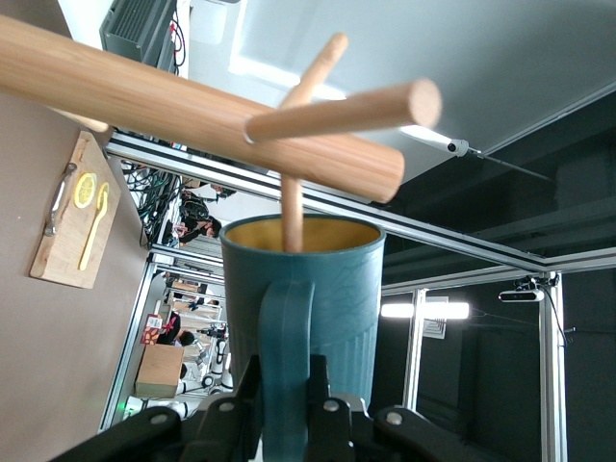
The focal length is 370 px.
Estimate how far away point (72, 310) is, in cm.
80.0
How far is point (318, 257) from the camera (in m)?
0.144
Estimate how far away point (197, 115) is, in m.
0.135
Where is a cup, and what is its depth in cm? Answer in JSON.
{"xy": [295, 305], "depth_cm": 13.4}
